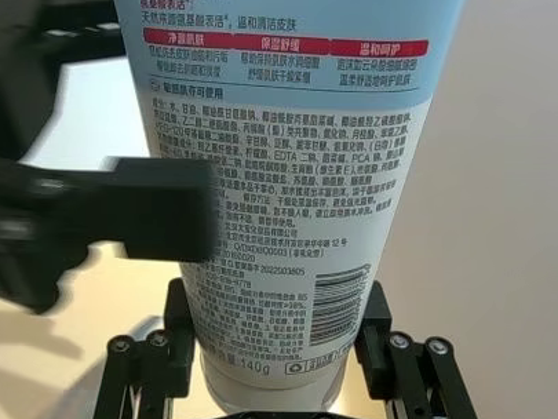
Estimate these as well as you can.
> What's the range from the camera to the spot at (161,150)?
11.1 centimeters
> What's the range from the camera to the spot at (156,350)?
14.6 centimeters
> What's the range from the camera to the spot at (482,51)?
35.3 centimeters
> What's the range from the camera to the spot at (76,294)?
40.7 centimeters
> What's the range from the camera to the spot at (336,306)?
14.0 centimeters
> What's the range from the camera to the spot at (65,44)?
13.7 centimeters
